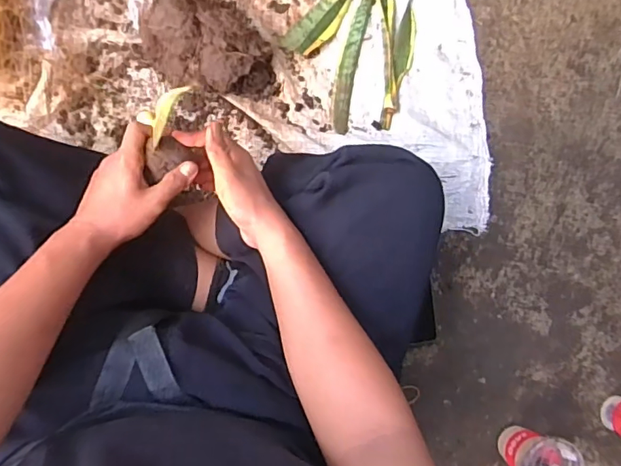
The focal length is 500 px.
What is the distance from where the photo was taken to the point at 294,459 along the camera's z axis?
400 mm

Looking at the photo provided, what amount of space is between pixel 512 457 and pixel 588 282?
307 mm

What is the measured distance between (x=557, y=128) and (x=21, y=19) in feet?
2.608

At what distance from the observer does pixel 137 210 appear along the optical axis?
506 mm

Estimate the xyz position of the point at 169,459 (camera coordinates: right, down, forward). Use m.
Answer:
(-0.104, 0.169, 0.376)

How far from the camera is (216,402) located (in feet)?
1.514

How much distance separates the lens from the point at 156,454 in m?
0.379

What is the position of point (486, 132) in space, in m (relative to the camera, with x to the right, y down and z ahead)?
(0.278, -0.157, 0.774)

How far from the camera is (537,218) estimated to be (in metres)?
0.788

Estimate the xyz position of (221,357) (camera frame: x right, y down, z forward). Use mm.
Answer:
(-84, 120, 484)

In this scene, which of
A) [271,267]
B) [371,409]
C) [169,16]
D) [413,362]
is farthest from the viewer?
[413,362]

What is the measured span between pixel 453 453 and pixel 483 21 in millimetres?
688

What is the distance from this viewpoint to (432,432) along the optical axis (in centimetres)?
76.0

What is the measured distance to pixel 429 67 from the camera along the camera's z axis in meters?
0.785

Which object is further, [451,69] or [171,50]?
[451,69]

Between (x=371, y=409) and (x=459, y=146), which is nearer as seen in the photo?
(x=371, y=409)

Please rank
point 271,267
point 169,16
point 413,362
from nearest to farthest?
point 271,267 → point 169,16 → point 413,362

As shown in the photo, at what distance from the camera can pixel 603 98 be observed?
807mm

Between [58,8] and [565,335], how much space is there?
0.899 meters

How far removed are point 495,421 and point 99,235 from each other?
64.4cm

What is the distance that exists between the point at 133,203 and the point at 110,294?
139mm

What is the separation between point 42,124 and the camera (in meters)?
0.709

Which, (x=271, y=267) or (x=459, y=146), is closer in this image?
(x=271, y=267)
